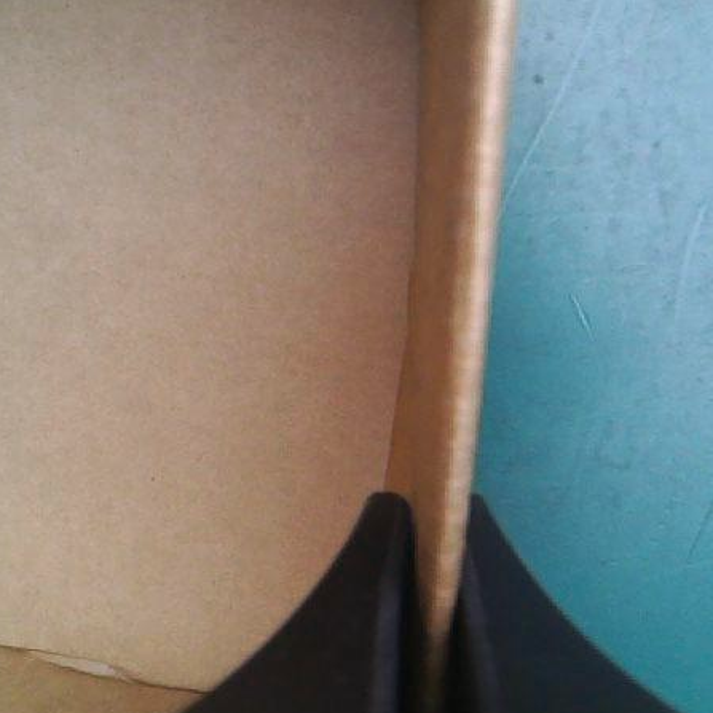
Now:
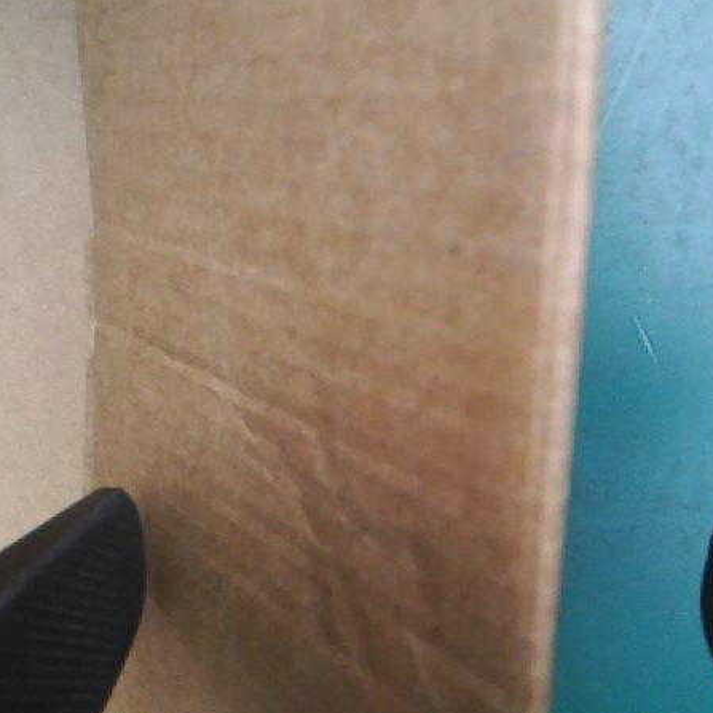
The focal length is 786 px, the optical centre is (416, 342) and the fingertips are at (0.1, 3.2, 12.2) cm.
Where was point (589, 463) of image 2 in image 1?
[530, 427]
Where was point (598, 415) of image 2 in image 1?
[539, 383]
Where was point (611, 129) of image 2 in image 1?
[554, 127]
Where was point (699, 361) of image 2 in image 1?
[628, 334]
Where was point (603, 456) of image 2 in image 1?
[544, 421]
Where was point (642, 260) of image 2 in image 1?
[580, 244]
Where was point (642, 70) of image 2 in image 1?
[581, 74]
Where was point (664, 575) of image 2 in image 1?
[596, 529]
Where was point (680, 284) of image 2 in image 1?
[612, 265]
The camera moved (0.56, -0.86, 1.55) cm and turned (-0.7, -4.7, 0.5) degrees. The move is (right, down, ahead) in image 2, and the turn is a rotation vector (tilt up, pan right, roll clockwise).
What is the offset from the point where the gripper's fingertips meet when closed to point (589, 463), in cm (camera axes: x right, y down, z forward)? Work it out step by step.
Match in image 1: (530, 427)
Lens distortion: small
Corrected for the turn = (530, 427) rotated by (0.7, 4.7, -0.5) degrees = (597, 417)
Disparity in y = 417 - 463 = -46 px
Pixels from centre = 417 - 342 = 75 px
Depth = (focal length * move down - pixels from centre * move ahead) / disparity = (786 * (-0.86) - 75 * 1.55) / (-46) = (-675.96 - 116.25) / (-46) = -792.21 / (-46) = 17.2 cm
Right of the camera = (x - centre x) * depth / focal length = (589 - 416) * 17.2 / 786 = 3.8 cm
Down from the camera = (y - centre y) * depth / focal length = (463 - 342) * 17.2 / 786 = 2.6 cm
Offset = (right, down, depth) - fingertips = (3.8, 2.6, 17.2) - (0.1, 3.2, 12.2) = (3.7, -0.6, 5.0) cm
Would the fingertips close on that exact spot? no
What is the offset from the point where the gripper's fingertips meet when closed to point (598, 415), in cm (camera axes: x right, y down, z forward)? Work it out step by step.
Match in image 1: (539, 383)
Lens distortion: small
Corrected for the turn = (539, 383) rotated by (0.7, 4.7, -0.5) degrees = (606, 373)
Disparity in y = 373 - 415 = -42 px
Pixels from centre = 373 - 342 = 31 px
Depth = (focal length * move down - pixels from centre * move ahead) / disparity = (786 * (-0.86) - 31 * 1.55) / (-42) = (-675.96 - 48.05) / (-42) = -724.01 / (-42) = 17.2 cm
Right of the camera = (x - centre x) * depth / focal length = (598 - 416) * 17.2 / 786 = 4.0 cm
Down from the camera = (y - centre y) * depth / focal length = (415 - 342) * 17.2 / 786 = 1.6 cm
Offset = (right, down, depth) - fingertips = (4.0, 1.6, 17.2) - (0.1, 3.2, 12.2) = (3.9, -1.6, 5.0) cm
Would the fingertips close on that exact spot? no
